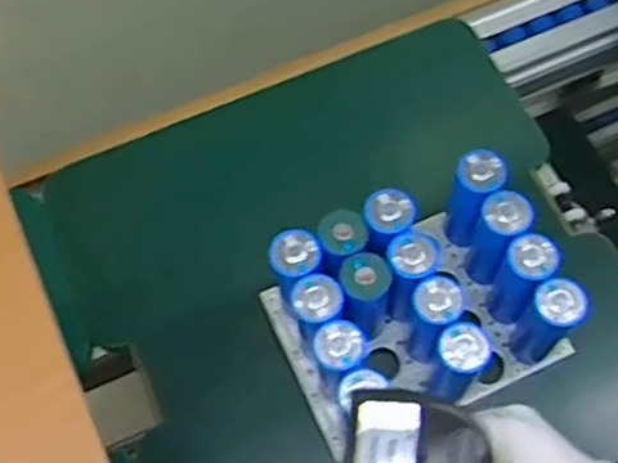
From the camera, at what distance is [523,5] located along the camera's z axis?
1032 mm

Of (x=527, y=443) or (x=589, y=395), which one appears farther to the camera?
(x=589, y=395)

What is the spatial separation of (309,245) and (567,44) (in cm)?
51.3

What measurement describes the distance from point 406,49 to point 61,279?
443 millimetres

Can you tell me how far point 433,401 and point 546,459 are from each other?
0.254 ft

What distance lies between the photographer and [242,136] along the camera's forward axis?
3.310 feet

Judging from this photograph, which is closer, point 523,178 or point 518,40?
point 523,178

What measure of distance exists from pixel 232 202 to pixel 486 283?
35.4cm

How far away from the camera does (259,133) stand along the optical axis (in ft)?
3.31

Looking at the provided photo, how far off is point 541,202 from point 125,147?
473 mm

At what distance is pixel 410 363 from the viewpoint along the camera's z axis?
761mm

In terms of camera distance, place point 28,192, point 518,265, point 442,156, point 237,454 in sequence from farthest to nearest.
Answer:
point 442,156, point 28,192, point 237,454, point 518,265

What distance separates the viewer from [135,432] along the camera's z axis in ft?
2.65

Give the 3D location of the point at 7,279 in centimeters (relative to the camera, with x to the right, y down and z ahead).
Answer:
(-20.0, 3.2, 56.7)

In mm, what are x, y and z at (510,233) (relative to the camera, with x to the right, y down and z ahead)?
(162, 2, 670)

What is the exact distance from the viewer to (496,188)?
68.6 cm

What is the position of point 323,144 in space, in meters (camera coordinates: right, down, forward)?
(0.018, -0.103, 1.001)

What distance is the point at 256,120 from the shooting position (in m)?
1.00

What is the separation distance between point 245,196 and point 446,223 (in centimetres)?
29.3

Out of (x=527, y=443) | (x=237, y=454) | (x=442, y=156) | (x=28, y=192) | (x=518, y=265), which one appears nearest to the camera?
(x=527, y=443)

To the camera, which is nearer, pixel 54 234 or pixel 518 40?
pixel 54 234

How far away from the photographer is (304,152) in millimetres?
1008

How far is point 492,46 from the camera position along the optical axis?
1.00 meters
